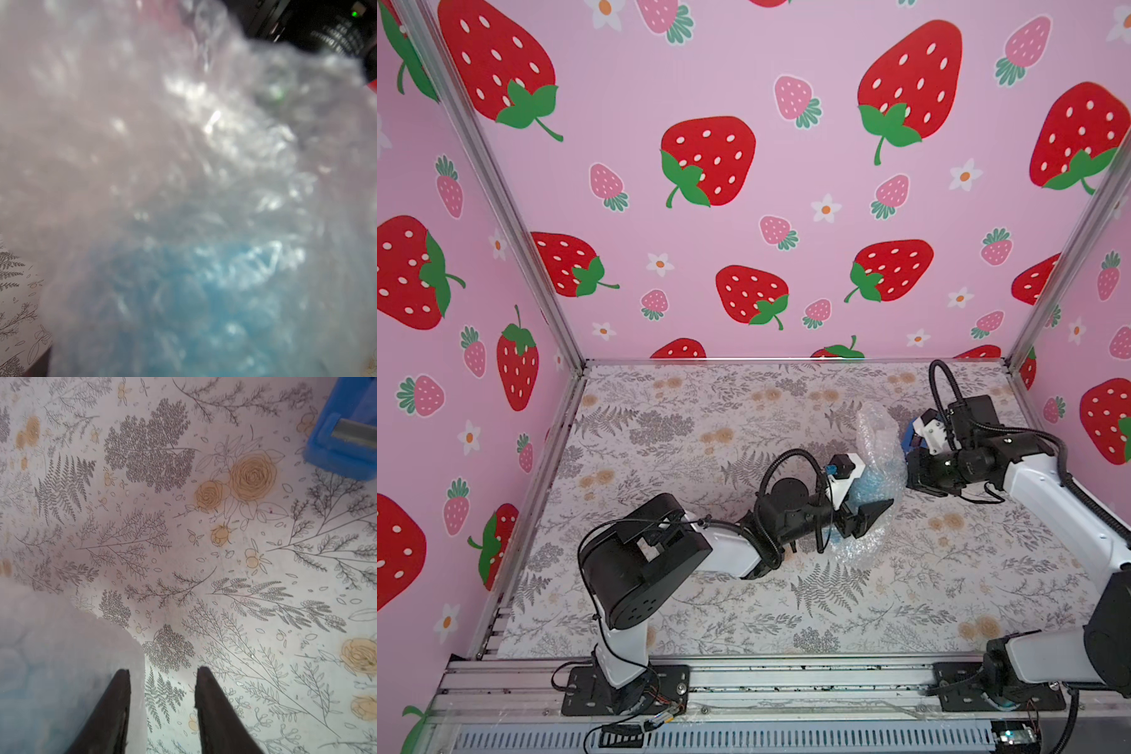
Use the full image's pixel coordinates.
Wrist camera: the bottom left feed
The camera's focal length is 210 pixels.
With respect to the fingers, the darker blue tape dispenser at 373,433 is located on the right.
The range from the camera to the darker blue tape dispenser at 373,433 is 118 millimetres.
